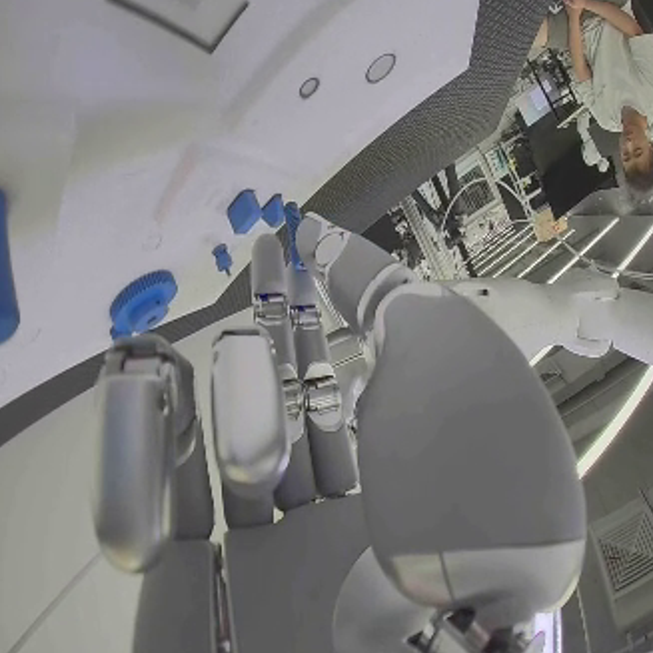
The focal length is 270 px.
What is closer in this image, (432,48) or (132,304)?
(432,48)

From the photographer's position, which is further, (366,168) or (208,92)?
(366,168)

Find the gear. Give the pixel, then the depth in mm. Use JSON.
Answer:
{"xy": [142, 300], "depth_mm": 200}

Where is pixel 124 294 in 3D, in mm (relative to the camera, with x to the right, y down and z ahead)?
(-165, -21, 188)

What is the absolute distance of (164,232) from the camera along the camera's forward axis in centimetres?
16.8

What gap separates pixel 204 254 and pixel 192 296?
0.090 m

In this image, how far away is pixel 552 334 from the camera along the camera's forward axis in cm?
30.2

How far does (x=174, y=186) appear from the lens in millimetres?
138

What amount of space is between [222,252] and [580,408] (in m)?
3.945

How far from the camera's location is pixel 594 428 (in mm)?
1978

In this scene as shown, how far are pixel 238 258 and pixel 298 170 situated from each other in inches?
5.01

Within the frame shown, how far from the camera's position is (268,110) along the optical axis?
130mm

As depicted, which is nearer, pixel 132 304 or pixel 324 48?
pixel 324 48

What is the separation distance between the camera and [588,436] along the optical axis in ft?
6.550

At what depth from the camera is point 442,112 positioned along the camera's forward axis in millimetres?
265

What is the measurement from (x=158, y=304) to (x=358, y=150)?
21.4 cm

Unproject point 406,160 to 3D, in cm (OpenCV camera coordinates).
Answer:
(11.3, -19.8, 35.9)

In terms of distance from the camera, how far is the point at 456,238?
669 millimetres
